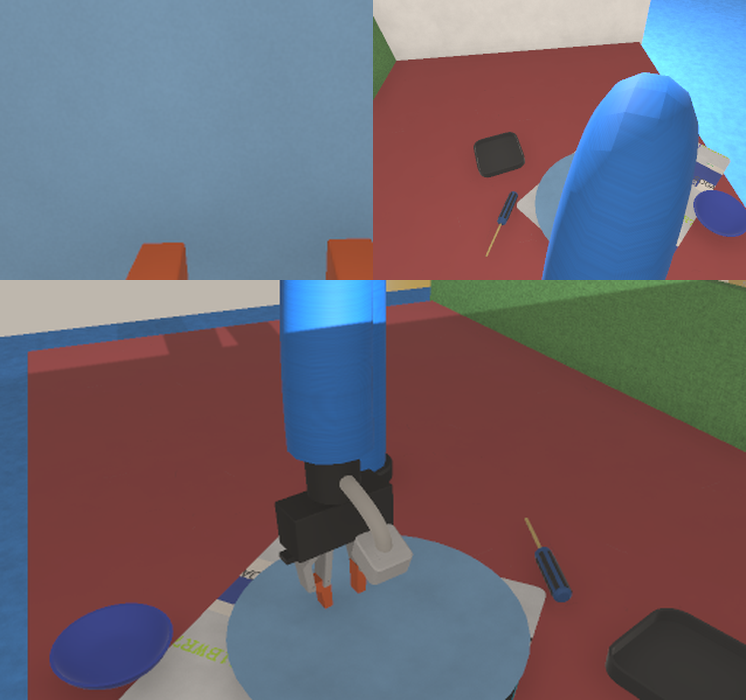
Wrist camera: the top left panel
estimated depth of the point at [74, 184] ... 10.4 centimeters
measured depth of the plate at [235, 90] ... 9.1 centimeters
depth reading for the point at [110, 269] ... 11.2 centimeters
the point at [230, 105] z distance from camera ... 9.2 centimeters
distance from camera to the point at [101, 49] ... 9.1 centimeters
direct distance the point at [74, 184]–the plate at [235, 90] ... 4.0 centimeters
